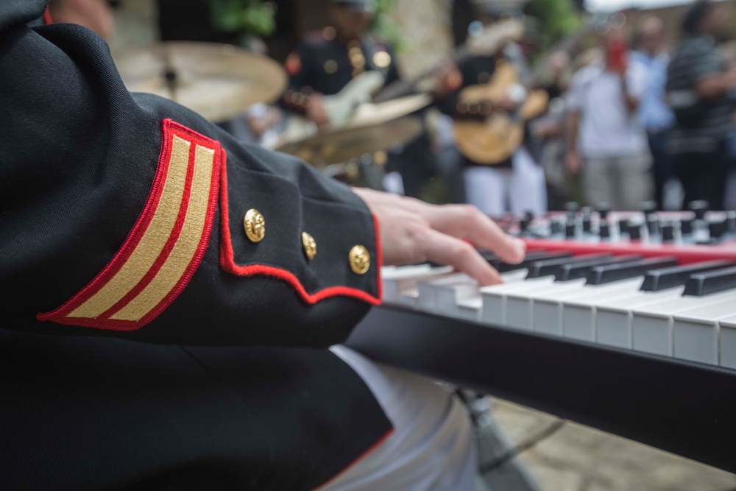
How far does the camera sit from the white piano key at 623,316?
A. 0.48 metres B. 0.68 metres
A
Tell me the distance between the camera and the cuff of uniform jacket.
A. 0.49 metres B. 0.73 metres
A
How much distance separates the camera from the spot at 409,347?
A. 0.41 metres B. 0.82 metres C. 0.58 metres
C
Estimate the distance from the camera to the black piano key at 627,269.
A. 0.89 metres B. 0.56 metres
B
What's the camera depth reading for the spot at 670,348?
A. 0.23 metres B. 0.46 metres C. 0.33 metres D. 0.66 metres
B
